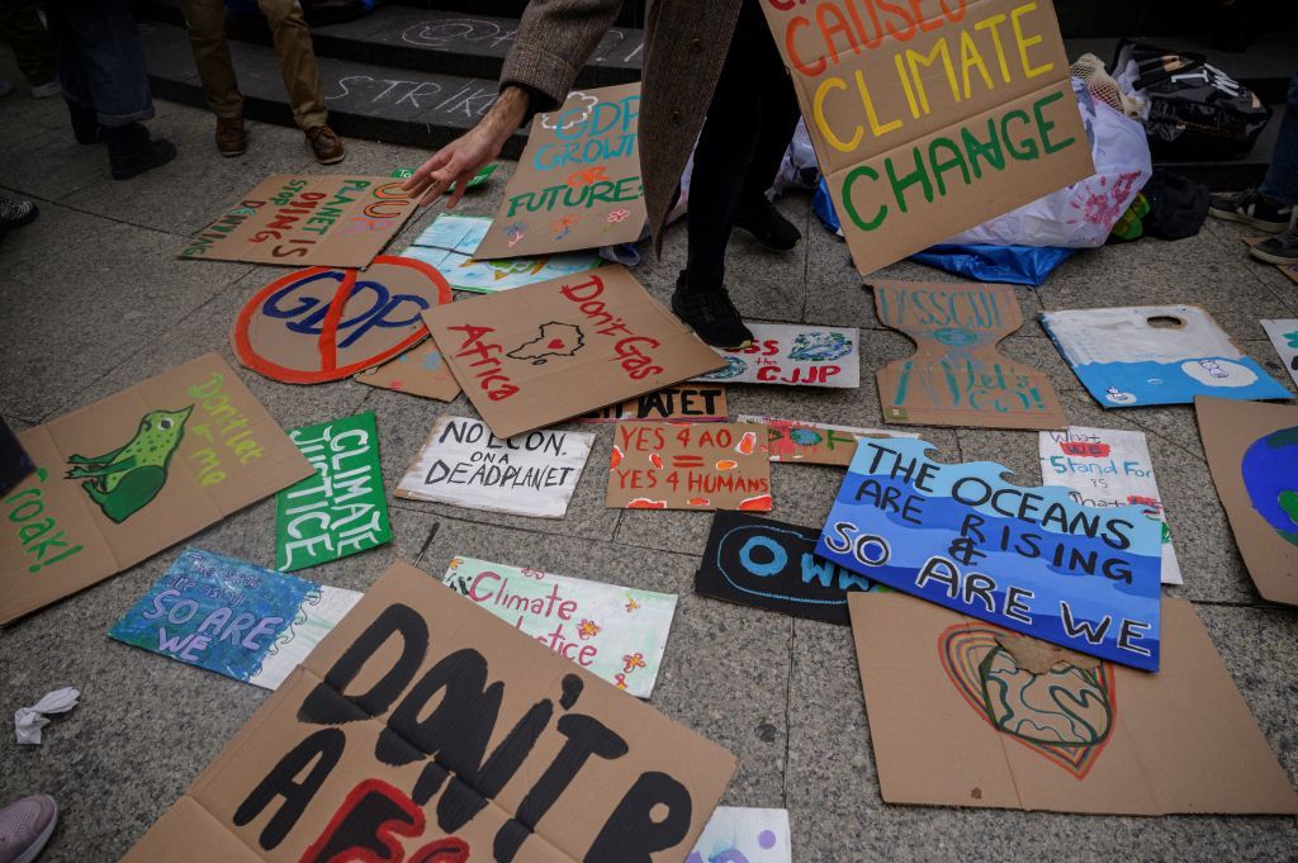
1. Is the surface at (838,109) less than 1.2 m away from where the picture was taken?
No
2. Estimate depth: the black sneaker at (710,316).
That's 2.40 m.
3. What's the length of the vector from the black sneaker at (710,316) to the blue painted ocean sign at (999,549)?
Close to 0.97 m.
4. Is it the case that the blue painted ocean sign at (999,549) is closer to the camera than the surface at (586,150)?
Yes
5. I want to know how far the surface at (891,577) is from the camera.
Depth: 1.79 m.
